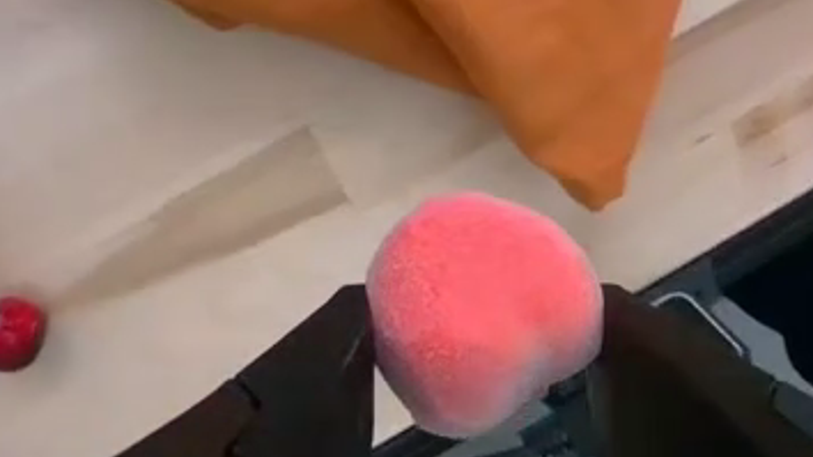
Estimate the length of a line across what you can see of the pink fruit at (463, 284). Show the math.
Actual span ~ 3.1 cm
Edge pixels: (413, 211), (541, 399)
Span in the image = sqrt((541 - 413)**2 + (399 - 211)**2) = 227 px
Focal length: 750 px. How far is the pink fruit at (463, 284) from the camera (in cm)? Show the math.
Distance = focal length * actual span / span in the image = 750 * 3.1 / 227 = 10.2 cm
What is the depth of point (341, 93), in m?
0.237
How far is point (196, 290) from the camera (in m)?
0.252
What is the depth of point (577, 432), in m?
0.286
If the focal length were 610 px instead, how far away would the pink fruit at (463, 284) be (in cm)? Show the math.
Distance = focal length * actual span / span in the image = 610 * 3.1 / 227 = 8.3 cm
